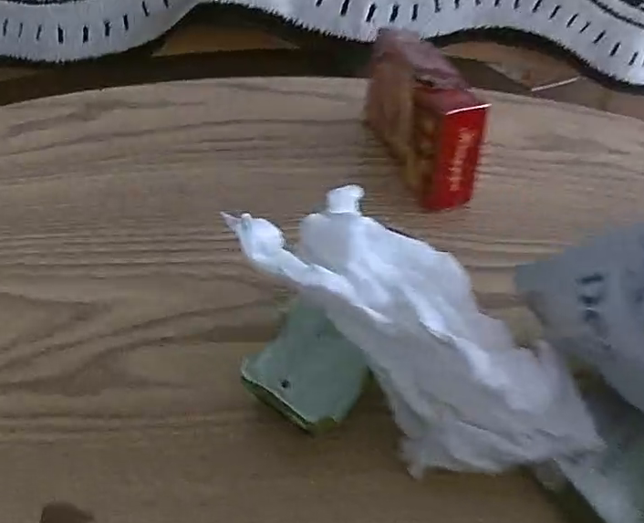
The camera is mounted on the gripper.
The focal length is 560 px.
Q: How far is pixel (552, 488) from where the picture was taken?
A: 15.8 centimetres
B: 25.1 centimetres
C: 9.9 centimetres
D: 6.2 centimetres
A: A: 15.8 centimetres
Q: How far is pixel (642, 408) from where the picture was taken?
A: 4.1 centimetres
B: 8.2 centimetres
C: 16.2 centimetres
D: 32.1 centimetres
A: C: 16.2 centimetres
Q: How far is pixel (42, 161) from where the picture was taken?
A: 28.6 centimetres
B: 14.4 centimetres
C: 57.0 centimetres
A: A: 28.6 centimetres
